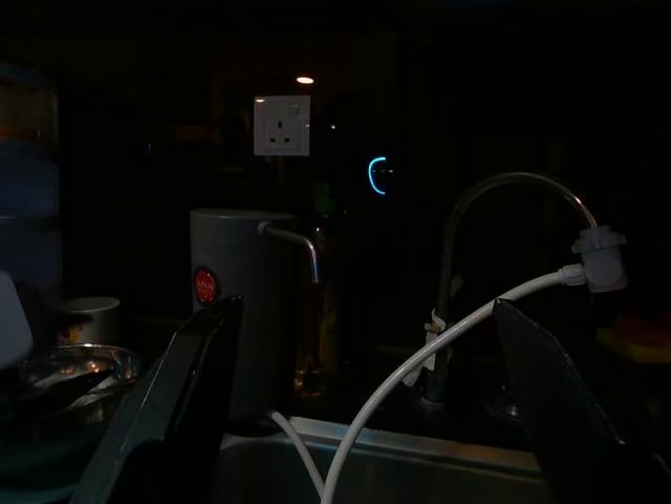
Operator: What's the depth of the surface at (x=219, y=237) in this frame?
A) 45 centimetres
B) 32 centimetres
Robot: A) 45 centimetres
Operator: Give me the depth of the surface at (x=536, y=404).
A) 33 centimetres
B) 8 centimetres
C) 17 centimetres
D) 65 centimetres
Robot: B) 8 centimetres
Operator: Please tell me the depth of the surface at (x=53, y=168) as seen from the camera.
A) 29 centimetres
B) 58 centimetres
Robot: B) 58 centimetres
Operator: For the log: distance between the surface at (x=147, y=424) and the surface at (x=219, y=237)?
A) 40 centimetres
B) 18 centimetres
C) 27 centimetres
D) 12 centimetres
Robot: A) 40 centimetres
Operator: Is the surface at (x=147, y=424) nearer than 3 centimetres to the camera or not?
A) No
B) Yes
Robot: A) No
